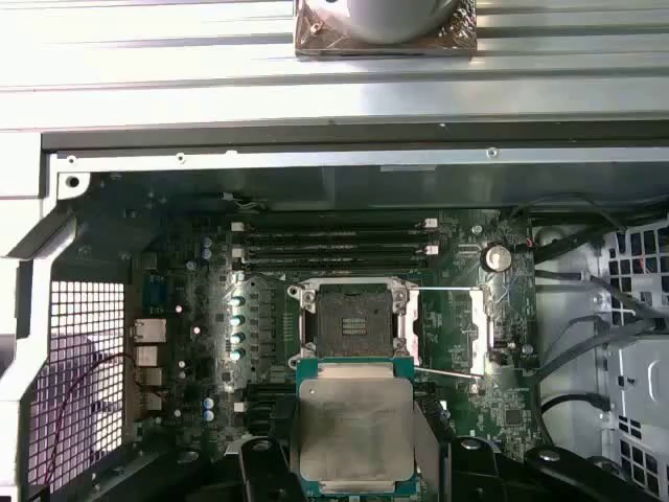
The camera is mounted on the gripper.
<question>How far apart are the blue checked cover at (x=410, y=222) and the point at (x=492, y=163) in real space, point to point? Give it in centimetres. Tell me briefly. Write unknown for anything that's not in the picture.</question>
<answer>unknown</answer>
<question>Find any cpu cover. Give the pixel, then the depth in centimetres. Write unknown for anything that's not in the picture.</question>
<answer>(x=465, y=329), 32.2 centimeters</answer>
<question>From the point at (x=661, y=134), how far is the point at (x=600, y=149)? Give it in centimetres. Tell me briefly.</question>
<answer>approx 2.7 centimeters</answer>
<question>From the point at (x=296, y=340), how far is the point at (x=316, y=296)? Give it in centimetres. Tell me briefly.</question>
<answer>Around 3.8 centimeters.</answer>
